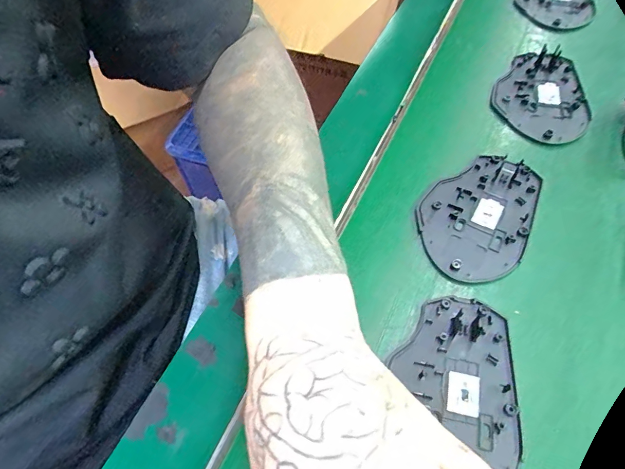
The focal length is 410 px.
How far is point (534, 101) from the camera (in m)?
0.348
